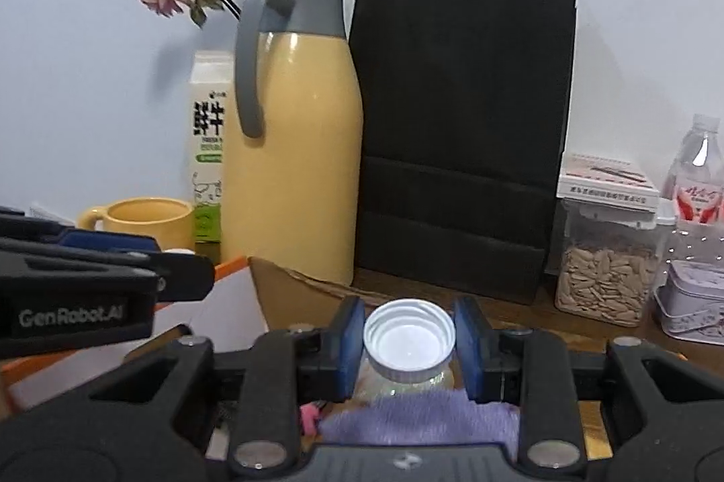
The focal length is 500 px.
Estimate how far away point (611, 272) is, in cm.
46.5
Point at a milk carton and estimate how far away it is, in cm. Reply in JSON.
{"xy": [212, 70], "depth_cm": 55.3}
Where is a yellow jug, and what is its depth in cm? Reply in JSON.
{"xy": [294, 127], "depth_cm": 42.4}
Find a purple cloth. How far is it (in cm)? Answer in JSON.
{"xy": [436, 415], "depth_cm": 20.1}
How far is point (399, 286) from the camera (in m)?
0.534
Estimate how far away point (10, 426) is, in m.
0.048
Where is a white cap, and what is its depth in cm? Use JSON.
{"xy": [410, 337], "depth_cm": 12.1}
